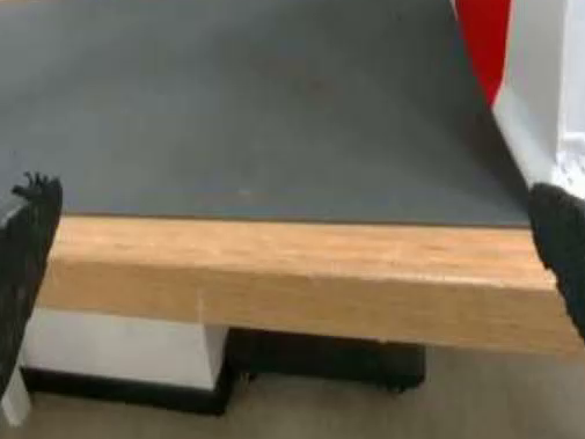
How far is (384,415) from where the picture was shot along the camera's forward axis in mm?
1197

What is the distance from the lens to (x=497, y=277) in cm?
22.2

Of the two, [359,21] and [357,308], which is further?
[359,21]

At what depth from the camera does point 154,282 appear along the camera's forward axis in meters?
0.255

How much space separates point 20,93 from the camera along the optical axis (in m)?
0.421

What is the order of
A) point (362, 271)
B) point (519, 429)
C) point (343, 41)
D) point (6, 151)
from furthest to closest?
point (519, 429), point (343, 41), point (6, 151), point (362, 271)

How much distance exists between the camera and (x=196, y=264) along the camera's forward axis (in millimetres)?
247

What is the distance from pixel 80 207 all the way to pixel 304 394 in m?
1.021

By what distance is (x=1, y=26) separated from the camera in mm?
577

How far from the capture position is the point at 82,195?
0.971 feet

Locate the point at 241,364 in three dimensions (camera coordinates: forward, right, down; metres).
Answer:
(1.289, -0.117, 0.245)

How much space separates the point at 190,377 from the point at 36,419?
377mm

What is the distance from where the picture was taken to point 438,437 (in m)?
1.149

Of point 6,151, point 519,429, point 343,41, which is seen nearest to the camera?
point 6,151

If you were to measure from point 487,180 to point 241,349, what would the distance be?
1.067 metres

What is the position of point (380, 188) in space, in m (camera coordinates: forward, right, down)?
(0.271, 0.041, -0.011)

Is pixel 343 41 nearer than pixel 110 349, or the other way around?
pixel 343 41

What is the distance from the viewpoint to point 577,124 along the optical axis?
218 mm

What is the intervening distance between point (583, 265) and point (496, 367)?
4.047 feet

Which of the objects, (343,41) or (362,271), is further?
(343,41)

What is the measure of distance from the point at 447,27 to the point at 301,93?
0.128 meters

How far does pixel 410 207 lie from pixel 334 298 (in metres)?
0.049

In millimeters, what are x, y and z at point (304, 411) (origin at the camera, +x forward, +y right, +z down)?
(1219, 23, 306)
